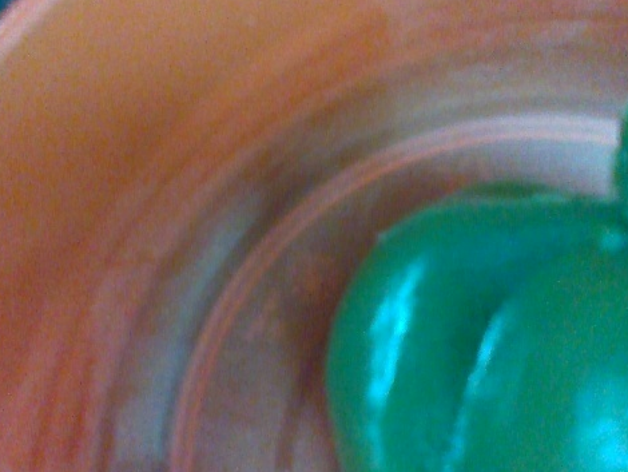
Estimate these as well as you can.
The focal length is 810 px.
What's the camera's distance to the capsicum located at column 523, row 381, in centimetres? 5.4 centimetres.
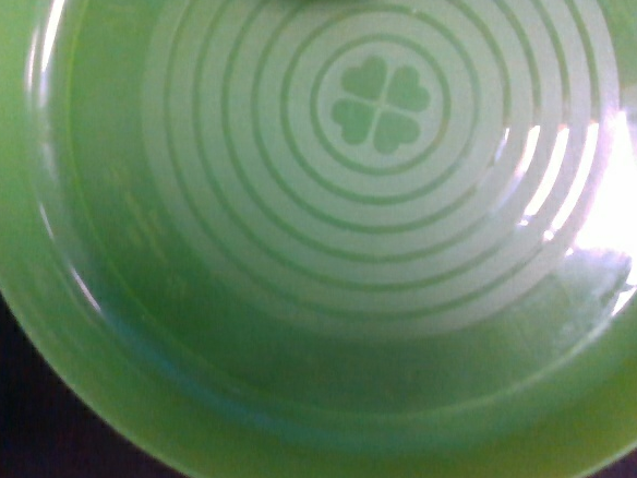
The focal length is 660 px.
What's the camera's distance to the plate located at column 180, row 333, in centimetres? 15.9 centimetres.
